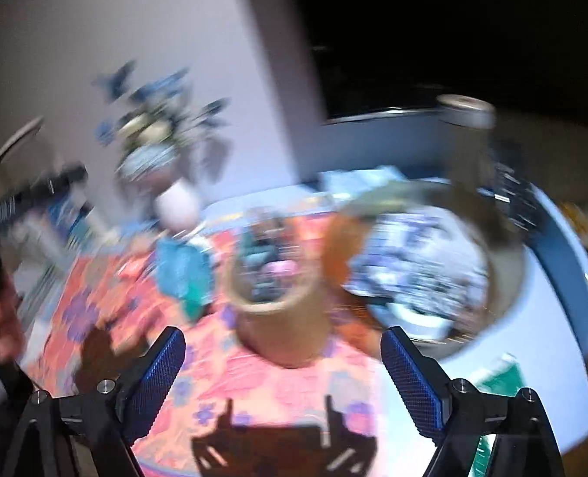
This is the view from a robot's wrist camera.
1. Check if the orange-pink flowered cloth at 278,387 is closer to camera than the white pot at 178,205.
Yes.
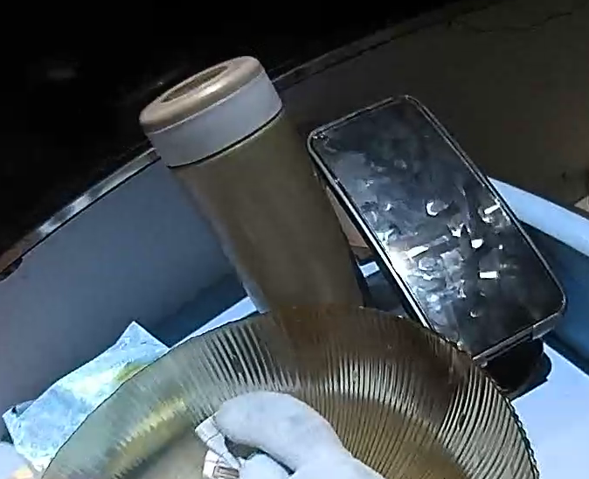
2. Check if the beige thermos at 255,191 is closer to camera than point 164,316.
Yes.
